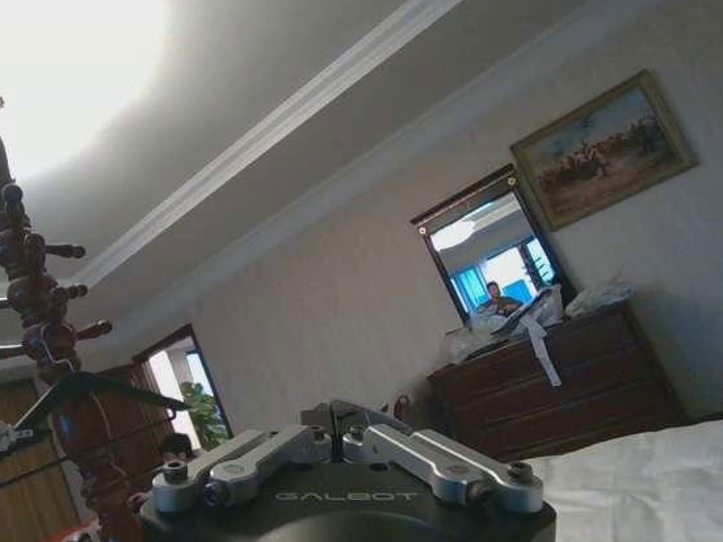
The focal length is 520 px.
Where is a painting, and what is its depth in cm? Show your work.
Position in the image: (619, 145)
Opposite edges: (579, 108), (624, 197)
Apparent size = √((624 - 579)² + (197 - 108)²) = 100 px
Physical size ≈ 60.0 cm
Depth = focal length · physical size / apparent size = 520 · 60.0 / 100 = 312.0 cm
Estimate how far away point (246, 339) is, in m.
4.59
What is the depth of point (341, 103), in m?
2.94
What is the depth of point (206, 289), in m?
4.78
